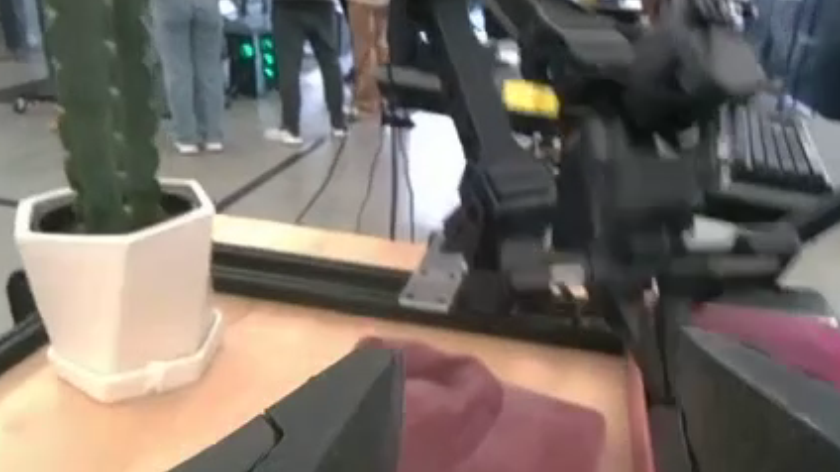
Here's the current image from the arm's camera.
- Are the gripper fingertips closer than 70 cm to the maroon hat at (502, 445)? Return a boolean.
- True
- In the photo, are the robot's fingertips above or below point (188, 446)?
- Above
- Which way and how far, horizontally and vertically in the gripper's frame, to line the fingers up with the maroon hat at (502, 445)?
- Right by 0.7 cm; down by 22.2 cm
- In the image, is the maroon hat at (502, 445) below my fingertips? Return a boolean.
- True
